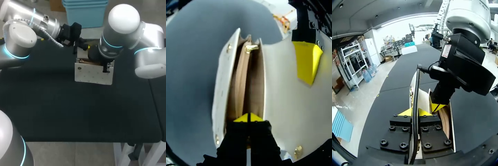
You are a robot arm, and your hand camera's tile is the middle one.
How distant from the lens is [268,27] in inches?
13.19

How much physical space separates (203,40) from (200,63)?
0.262ft

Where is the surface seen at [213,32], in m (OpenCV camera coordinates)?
(-0.119, -0.176, 0.187)

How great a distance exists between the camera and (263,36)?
296mm

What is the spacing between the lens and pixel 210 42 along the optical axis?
0.179 metres

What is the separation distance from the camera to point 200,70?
0.161 meters

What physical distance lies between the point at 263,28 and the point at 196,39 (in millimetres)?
326

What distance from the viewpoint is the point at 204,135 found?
135 millimetres

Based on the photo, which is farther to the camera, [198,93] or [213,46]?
[213,46]

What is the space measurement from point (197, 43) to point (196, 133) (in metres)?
0.260

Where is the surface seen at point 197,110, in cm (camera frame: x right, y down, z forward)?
(-13.0, 6.8, 14.3)

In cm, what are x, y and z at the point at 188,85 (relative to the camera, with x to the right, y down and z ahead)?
(-15.2, 0.4, 14.1)

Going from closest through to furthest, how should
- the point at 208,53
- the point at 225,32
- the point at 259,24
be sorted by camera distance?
the point at 208,53 < the point at 225,32 < the point at 259,24

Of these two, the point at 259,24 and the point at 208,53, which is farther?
the point at 259,24

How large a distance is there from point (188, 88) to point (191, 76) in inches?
1.27

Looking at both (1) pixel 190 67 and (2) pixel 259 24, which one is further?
(2) pixel 259 24

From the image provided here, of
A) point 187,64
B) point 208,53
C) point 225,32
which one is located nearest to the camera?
point 187,64

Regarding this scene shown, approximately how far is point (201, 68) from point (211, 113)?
0.399 feet

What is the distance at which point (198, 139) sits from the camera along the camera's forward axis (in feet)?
0.400

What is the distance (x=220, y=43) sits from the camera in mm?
195

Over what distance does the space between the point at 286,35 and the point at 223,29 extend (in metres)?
3.010

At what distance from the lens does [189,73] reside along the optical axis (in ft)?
0.473

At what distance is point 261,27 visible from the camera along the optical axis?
305mm
